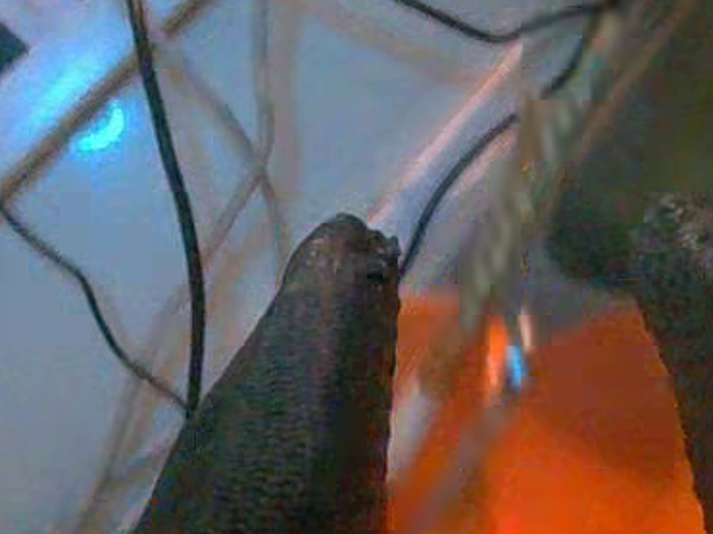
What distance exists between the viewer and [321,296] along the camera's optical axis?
0.083 m

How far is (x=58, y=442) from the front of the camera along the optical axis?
44.5 cm

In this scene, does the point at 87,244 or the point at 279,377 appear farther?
the point at 87,244

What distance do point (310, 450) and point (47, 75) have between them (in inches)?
16.06

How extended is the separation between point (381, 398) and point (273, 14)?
404 millimetres

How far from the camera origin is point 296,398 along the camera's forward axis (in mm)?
70

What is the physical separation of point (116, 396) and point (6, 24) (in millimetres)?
230

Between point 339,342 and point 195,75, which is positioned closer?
point 339,342

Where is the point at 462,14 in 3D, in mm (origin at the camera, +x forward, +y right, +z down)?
(493, 68, -163)

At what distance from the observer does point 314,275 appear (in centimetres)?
8.7

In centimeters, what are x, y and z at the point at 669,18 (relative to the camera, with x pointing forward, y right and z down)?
(43.6, 18.6, -14.7)

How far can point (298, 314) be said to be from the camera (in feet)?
0.263

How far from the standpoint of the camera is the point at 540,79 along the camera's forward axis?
0.497 meters

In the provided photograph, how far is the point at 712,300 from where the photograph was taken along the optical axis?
0.076m

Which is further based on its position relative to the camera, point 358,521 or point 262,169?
point 262,169

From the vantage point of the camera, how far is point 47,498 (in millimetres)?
448

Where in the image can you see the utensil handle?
(523,193)

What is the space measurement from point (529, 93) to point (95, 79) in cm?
26.0
